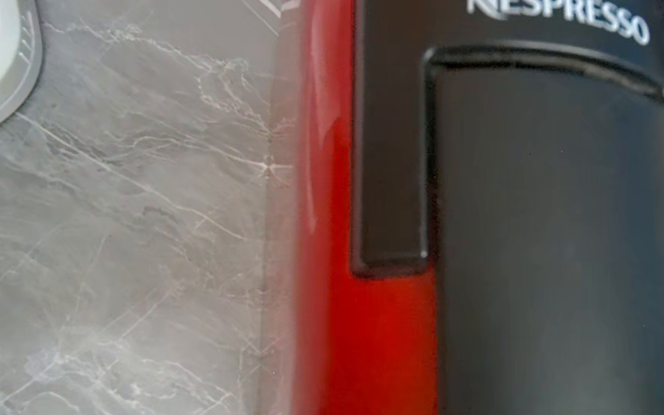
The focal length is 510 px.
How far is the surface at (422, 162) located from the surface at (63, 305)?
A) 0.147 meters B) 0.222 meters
B) 0.222 meters
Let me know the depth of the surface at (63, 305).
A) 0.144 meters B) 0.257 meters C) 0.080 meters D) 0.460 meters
B) 0.257 meters
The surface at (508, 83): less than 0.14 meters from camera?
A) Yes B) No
A) Yes
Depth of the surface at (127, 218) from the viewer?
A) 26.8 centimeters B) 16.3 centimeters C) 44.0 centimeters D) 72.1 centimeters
A) 26.8 centimeters
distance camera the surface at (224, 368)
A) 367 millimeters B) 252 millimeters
B) 252 millimeters
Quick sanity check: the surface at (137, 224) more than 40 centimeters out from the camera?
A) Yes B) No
B) No
